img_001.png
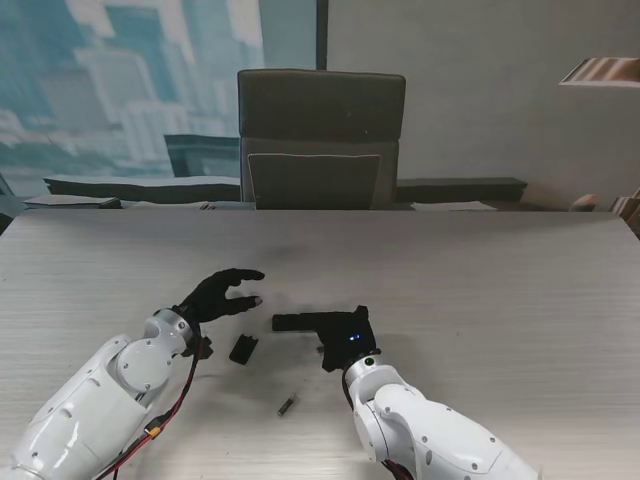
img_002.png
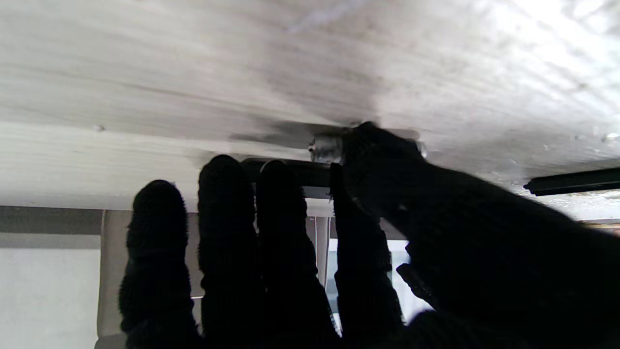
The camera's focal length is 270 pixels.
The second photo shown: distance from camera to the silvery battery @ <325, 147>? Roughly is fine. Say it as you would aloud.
nine centimetres
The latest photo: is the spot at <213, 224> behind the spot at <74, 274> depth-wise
no
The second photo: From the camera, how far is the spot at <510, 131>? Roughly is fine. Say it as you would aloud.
nine centimetres
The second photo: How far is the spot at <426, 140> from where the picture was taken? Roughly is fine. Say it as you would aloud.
ten centimetres
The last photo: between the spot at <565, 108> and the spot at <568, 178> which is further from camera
the spot at <568, 178>
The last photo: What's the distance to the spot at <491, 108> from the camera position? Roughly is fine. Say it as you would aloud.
eight centimetres
